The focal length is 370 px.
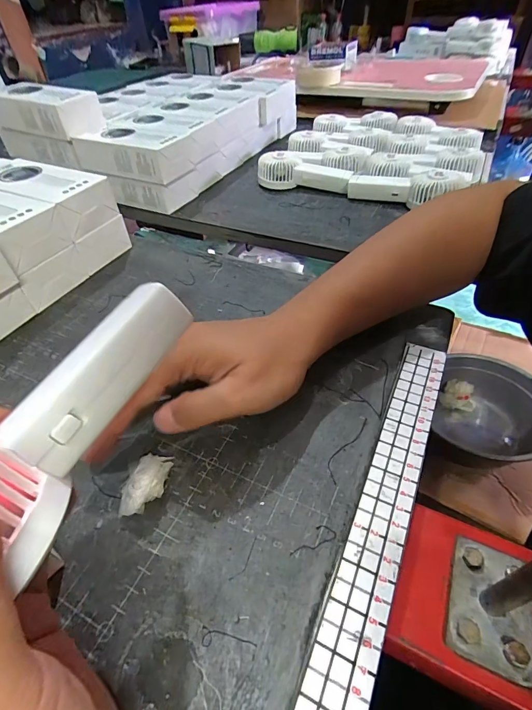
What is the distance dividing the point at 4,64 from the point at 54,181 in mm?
2010

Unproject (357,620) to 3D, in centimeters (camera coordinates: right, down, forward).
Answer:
(4.5, 13.1, 18.2)

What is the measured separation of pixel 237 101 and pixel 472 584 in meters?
0.67

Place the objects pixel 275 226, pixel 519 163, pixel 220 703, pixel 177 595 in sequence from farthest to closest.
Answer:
pixel 519 163
pixel 275 226
pixel 177 595
pixel 220 703

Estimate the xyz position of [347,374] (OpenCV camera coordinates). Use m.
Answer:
(0.065, 0.015, 0.292)

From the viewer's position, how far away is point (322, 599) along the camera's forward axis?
18.9 cm

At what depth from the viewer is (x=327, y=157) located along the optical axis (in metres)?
0.53

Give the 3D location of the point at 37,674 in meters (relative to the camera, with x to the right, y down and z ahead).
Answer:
(-0.058, 0.081, 0.093)

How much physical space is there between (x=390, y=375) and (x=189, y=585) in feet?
0.65

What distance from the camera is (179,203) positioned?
0.51 metres

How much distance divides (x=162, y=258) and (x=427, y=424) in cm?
33.0

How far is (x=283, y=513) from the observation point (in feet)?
0.72

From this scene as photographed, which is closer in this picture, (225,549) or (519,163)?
(225,549)

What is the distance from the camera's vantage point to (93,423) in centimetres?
13.0

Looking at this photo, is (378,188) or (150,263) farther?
(378,188)

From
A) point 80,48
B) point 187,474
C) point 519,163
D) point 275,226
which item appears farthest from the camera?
point 80,48

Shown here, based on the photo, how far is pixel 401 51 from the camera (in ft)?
3.83

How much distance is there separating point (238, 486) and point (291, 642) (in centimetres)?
8.4

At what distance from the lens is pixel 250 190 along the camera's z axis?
0.54m

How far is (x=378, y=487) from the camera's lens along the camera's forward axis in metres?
0.23

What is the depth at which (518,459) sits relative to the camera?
0.56 meters

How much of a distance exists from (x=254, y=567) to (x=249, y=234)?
0.37m
